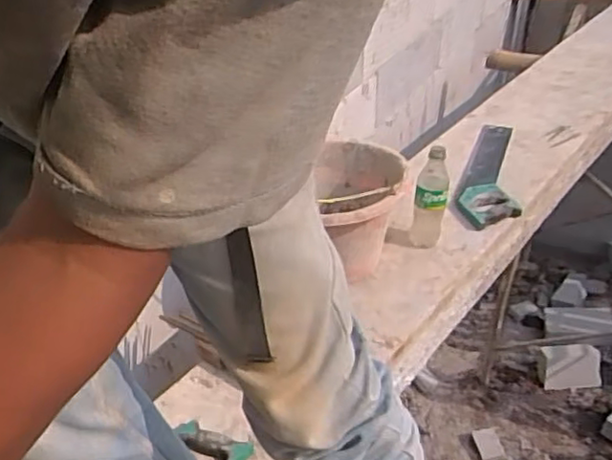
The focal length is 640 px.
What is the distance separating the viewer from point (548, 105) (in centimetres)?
190.6

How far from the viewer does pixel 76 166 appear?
231mm

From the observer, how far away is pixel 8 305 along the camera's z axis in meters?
0.248

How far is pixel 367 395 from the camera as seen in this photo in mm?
589

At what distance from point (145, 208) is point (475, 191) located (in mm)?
1336

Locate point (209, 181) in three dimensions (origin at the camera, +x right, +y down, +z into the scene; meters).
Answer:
(-0.039, -0.019, 0.251)

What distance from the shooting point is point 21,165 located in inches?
18.57

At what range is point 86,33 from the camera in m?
0.217

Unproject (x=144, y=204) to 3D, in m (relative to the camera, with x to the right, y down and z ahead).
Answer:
(-0.063, -0.010, 0.241)

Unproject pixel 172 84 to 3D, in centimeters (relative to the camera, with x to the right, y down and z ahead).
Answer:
(-4.7, -5.0, 21.8)

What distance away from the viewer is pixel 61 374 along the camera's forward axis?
25.1 cm

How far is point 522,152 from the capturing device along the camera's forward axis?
1675 mm

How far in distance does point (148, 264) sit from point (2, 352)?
2.71 inches

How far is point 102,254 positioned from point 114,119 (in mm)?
62

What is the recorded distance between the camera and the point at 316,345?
57.1cm
